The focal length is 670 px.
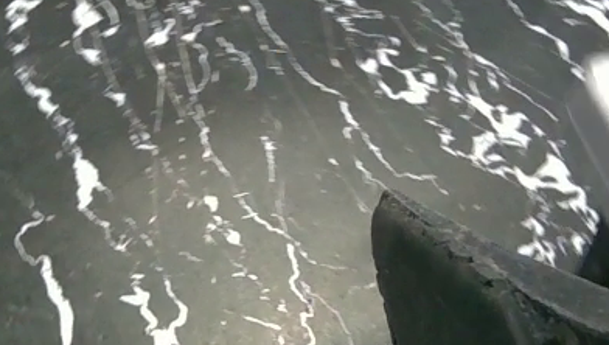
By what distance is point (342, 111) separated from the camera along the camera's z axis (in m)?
0.385

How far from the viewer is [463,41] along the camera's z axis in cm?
41.4

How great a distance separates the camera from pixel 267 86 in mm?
385

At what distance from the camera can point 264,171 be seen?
1.194 ft

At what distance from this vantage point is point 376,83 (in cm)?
39.5

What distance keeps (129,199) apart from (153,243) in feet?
0.089

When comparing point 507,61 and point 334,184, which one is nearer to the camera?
point 334,184

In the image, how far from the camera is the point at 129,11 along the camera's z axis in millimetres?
396

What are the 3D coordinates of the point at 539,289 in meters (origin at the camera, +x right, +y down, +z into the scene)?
(0.030, 0.015, 0.096)

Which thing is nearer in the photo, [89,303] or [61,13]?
[89,303]

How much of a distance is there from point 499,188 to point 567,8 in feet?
0.439

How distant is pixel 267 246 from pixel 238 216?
22 mm

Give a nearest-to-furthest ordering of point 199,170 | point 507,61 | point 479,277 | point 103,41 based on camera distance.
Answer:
point 479,277, point 199,170, point 103,41, point 507,61

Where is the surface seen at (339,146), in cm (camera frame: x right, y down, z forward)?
(1.8, -1.4, 37.5)

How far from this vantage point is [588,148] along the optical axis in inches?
7.30

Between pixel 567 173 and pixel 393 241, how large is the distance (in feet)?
0.895

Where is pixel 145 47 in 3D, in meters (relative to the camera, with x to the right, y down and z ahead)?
(-0.094, -0.074, 0.386)

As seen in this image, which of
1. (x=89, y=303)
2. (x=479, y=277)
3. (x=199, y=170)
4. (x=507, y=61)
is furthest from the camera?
(x=507, y=61)

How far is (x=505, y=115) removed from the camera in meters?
0.396

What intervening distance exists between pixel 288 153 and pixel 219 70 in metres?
0.064

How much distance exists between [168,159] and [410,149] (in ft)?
0.431

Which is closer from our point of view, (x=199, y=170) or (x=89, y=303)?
(x=89, y=303)

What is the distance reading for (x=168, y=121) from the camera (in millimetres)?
369
